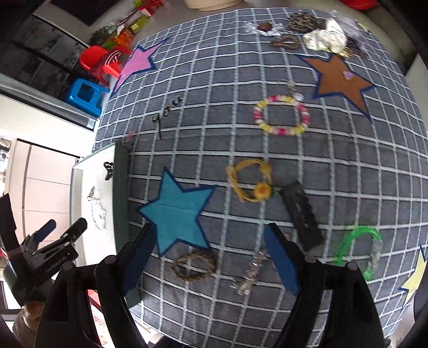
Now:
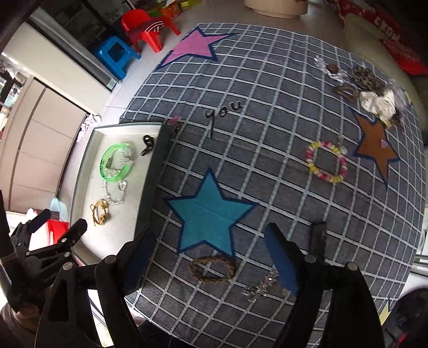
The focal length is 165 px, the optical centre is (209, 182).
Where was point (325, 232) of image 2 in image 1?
[304, 193]
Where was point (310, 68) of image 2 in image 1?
[243, 36]
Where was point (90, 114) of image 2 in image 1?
[80, 157]
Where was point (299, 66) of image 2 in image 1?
[231, 39]
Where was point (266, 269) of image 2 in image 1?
[248, 254]
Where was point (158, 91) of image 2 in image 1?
[114, 115]
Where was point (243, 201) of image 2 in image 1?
[202, 187]
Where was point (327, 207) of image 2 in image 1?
[298, 164]
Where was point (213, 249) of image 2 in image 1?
[187, 245]
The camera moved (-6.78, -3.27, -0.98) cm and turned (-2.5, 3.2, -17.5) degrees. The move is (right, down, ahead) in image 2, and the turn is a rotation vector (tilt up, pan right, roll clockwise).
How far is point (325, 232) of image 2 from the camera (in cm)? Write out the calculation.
In image 1: (304, 193)
Lens distortion: too large to triangulate
Depth: about 17.7 cm
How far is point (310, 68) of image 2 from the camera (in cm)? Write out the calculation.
In image 1: (243, 36)
Lens distortion: too large to triangulate
Depth: about 23.0 cm
